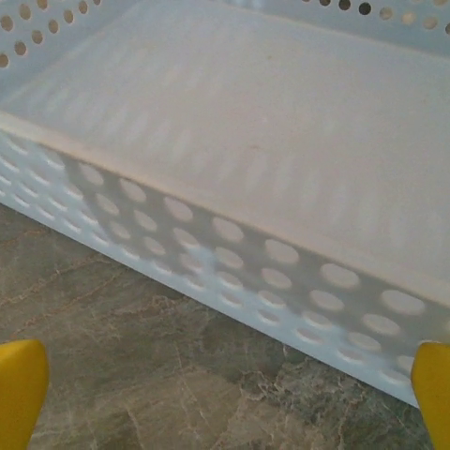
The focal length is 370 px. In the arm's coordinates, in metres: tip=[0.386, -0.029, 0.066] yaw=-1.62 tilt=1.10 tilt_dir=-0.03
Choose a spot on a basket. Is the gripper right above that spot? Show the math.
Basket: at (236, 239)
Going straight down, the gripper lands at: (236, 399)
Offset right in the picture ≈ 0.002 m
Offset up in the picture ≈ 0.025 m
Picture right, in the arm's axes = (cos(yaw), sin(yaw)) = (cos(-1.62), sin(-1.62)) = (-0.049, -0.999)
Picture up, in the arm's axes = (-sin(yaw), cos(yaw)) = (0.999, -0.049)
Move = offset right · picture right + offset up · picture up = 0.002 · (-0.049, -0.999) + 0.025 · (0.999, -0.049) = (0.025, -0.003) m
Target = tip + move = (0.386, -0.029) + (0.025, -0.003) = (0.411, -0.032) m
Length of the move = √(0.025² + (-0.003)²) = 0.025 m
Lined up (within 0.02 m)? 0.025 ≥ 0.02, so no
